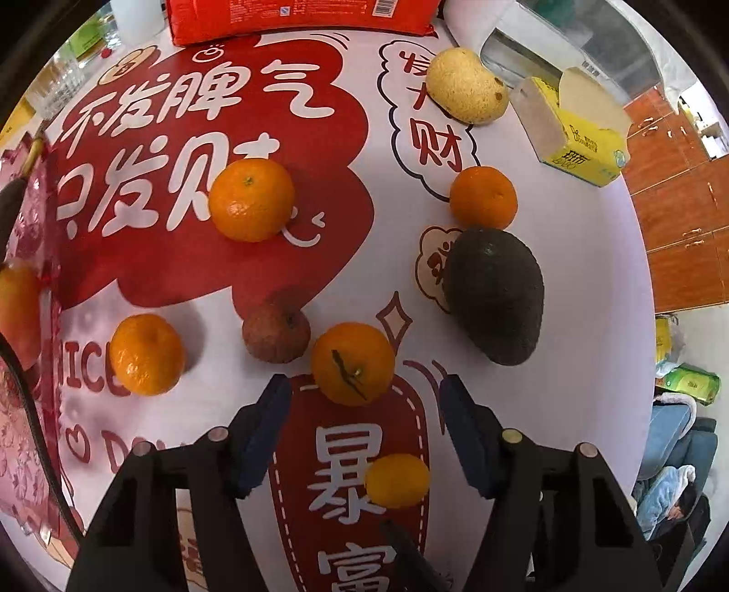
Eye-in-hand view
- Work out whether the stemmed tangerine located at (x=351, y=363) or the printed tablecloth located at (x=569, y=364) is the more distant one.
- It would be the printed tablecloth.
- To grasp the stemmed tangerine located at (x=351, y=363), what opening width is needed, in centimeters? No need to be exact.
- Something like 4 centimeters.
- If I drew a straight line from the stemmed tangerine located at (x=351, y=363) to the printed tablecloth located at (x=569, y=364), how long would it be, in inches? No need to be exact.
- 8 inches or so.
